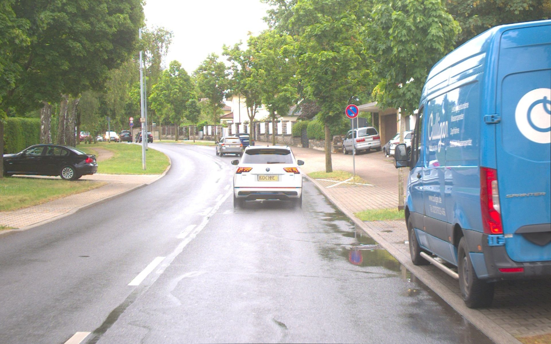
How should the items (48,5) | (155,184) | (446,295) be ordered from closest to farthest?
(446,295) < (48,5) < (155,184)

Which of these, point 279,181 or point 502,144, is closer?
point 502,144

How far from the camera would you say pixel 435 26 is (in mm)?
21079

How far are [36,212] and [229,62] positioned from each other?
2247 inches

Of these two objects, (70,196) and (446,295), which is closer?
(446,295)

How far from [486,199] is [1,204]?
18.6m

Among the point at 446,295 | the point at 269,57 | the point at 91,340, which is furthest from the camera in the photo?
the point at 269,57

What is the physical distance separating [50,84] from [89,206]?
9206 millimetres

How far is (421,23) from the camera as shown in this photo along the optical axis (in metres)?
21.1

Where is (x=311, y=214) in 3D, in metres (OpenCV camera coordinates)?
(0.91, 1.11, 23.75)

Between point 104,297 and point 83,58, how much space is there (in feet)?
81.2

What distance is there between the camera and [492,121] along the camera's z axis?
8272 millimetres

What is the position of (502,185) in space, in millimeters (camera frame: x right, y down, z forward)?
(1940, 139, 8353)

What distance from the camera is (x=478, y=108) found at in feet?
29.3

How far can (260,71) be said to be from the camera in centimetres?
7846

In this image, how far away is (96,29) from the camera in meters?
32.1

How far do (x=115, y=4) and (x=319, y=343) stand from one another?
27.5 metres

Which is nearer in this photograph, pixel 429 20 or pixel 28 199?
pixel 429 20

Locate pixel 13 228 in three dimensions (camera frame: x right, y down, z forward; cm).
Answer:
(-495, 113, 1870)

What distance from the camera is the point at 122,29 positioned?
33.0 meters

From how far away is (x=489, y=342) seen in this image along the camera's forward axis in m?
7.97

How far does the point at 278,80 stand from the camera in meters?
69.7

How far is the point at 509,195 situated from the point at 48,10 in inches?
833
